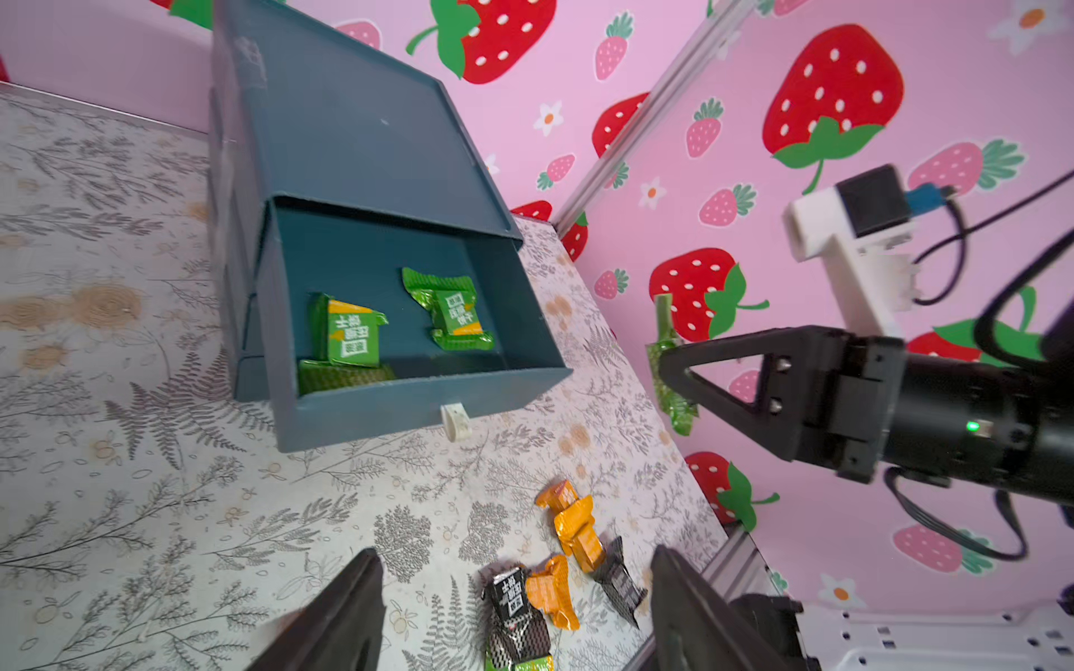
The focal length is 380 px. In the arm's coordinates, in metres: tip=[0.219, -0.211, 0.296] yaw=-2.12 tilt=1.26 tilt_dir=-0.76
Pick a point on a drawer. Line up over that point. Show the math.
Drawer: at (344, 267)
Spot straight below the gripper: (310, 657)
Error right in the image ~ -0.075 m (measured parallel to the ground, though from here the point appears right of the landing spot)
Error up in the image ~ 0.192 m
Image right, in the arm's axes = (cos(yaw), sin(yaw)) = (cos(-2.12), sin(-2.12)) = (-0.522, -0.853)
Image up, in the arm's axes = (-sin(yaw), cos(yaw)) = (0.853, -0.522)
Move = error right * image right + error up * image up = -0.075 * (-0.522, -0.853) + 0.192 * (0.853, -0.522) = (0.203, -0.036) m
Goal = tip + move = (0.219, -0.211) + (0.203, -0.036) = (0.422, -0.247) m
Length of the move = sqrt(0.203**2 + (-0.036)**2) = 0.206 m
Lined up to begin with (within 0.02 m)? 0.206 >= 0.02, so no
